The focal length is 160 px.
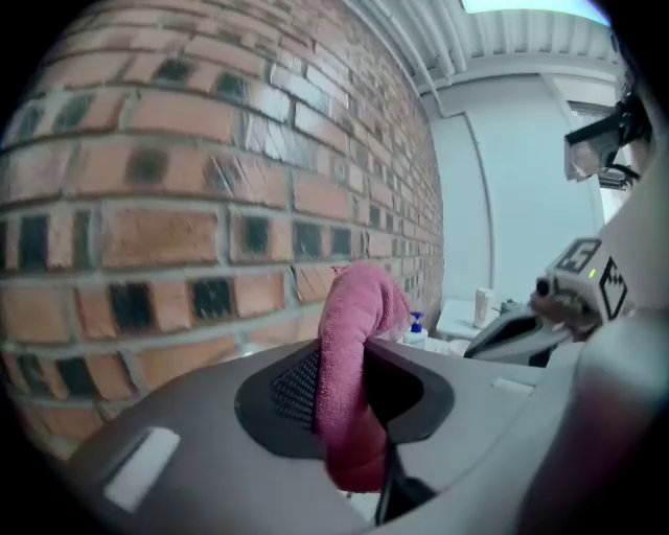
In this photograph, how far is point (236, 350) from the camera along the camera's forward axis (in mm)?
146

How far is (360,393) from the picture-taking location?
3.49 inches

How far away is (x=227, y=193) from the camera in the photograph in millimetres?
132

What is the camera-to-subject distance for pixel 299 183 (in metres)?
0.192

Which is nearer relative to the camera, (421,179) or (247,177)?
(247,177)

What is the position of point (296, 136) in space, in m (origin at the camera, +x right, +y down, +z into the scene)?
(-0.055, -0.178, 0.179)

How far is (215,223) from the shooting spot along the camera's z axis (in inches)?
5.05

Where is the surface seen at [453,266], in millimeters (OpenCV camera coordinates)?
(937, 17, 1101)

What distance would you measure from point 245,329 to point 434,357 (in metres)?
0.176

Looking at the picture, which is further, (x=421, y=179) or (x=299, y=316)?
(x=421, y=179)

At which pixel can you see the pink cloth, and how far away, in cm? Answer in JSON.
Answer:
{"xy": [352, 313], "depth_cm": 10.1}

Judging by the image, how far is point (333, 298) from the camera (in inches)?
4.25

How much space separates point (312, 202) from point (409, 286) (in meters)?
0.457

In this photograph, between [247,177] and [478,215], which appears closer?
[247,177]

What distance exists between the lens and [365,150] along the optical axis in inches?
11.70

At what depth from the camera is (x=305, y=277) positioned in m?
0.211

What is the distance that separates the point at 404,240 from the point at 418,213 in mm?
212

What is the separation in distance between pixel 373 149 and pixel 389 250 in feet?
0.821
